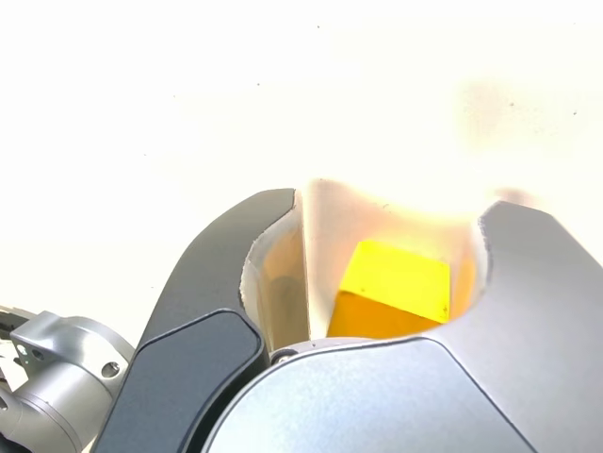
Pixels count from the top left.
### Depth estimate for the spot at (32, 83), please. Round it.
20 cm

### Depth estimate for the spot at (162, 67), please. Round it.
16 cm

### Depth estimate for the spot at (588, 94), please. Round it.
11 cm

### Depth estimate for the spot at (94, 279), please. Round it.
26 cm

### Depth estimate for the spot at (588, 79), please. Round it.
11 cm

